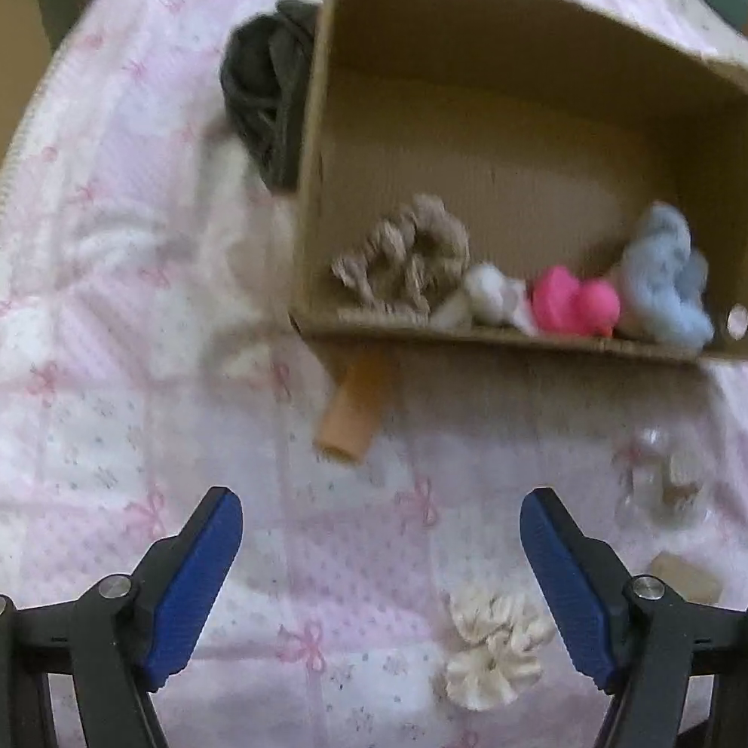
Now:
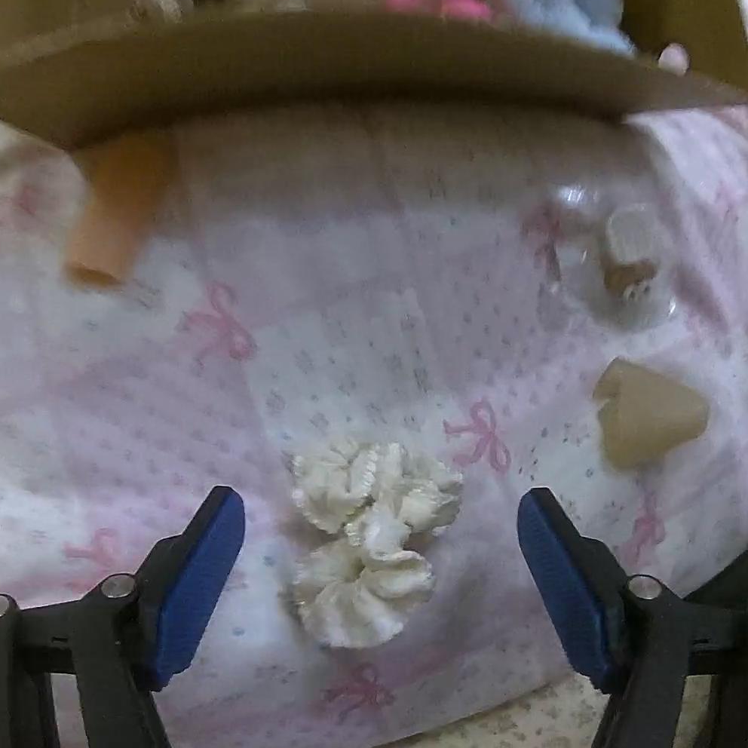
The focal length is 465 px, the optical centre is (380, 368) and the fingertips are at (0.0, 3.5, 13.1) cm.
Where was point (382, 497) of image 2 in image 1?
[513, 623]
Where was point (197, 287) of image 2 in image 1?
[408, 475]
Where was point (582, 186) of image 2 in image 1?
[658, 428]
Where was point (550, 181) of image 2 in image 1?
[637, 424]
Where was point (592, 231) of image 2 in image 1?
[659, 461]
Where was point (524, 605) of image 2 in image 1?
[577, 709]
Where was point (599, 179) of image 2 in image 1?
[670, 422]
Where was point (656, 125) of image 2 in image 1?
[719, 369]
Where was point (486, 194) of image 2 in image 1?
[594, 432]
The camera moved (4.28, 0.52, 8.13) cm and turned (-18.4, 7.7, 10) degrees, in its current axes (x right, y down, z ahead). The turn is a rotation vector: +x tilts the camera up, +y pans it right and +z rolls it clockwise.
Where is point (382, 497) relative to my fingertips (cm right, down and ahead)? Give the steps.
In image 1: (513, 623)
Lens distortion: too large to triangulate
Depth by eye ≈ 11.7 cm
Right of the camera = (x - centre x) × depth / focal length = (382 - 380) × 11.7 / 465 = 0.1 cm
Down from the camera = (y - centre y) × depth / focal length = (497 - 368) × 11.7 / 465 = 3.2 cm
From the fingertips = (right, down, depth) - fingertips = (0.1, 3.2, 11.7) - (0.0, 3.5, 13.1) = (0.1, -0.3, -1.4) cm
Between the fingers? yes
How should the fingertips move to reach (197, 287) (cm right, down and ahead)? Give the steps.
In image 1: (408, 475)
Lens distortion: too large to triangulate
Depth by eye ≈ 13.6 cm
Right of the camera ≈ -5.7 cm
Down from the camera ≈ -2.5 cm
From the fingertips = (right, down, depth) - fingertips = (-5.7, -2.5, 13.6) - (0.0, 3.5, 13.1) = (-5.7, -6.0, 0.5) cm
Between the fingers? no
